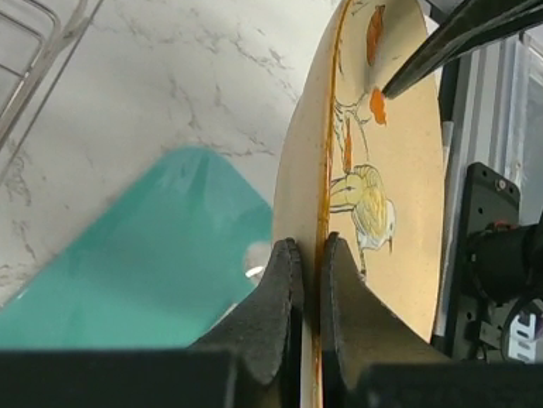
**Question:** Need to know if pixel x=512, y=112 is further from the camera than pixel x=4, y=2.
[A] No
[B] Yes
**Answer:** [B] Yes

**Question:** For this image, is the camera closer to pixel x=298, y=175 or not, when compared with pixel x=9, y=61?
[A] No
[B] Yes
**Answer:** [B] Yes

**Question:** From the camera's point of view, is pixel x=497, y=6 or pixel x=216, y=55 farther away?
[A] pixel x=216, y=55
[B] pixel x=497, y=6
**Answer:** [A] pixel x=216, y=55

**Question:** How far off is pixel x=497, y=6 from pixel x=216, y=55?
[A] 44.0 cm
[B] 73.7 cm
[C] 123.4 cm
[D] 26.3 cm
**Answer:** [D] 26.3 cm

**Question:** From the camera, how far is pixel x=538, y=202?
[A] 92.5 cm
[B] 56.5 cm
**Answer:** [B] 56.5 cm

